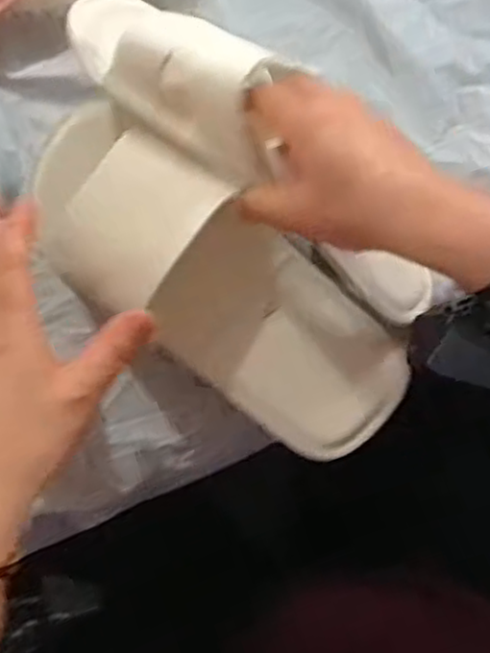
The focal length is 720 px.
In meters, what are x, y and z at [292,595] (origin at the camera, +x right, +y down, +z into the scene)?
(0.036, 0.211, 0.590)

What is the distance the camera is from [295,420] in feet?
1.458

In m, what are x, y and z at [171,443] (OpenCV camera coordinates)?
(-0.048, 0.073, 0.468)

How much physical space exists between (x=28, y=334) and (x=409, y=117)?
1.010 feet

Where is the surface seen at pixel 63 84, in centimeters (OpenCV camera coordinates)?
(-13.3, -17.8, 51.1)

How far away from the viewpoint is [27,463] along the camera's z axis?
0.337 metres

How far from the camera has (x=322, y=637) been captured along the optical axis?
58.4 centimetres

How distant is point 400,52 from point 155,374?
0.290 meters

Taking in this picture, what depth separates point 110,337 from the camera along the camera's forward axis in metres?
0.360

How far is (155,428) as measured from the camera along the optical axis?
468 millimetres

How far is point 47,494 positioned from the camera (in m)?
0.457

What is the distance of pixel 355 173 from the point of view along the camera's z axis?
35.3cm

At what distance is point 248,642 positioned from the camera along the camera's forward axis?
578mm

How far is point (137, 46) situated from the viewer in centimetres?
41.5
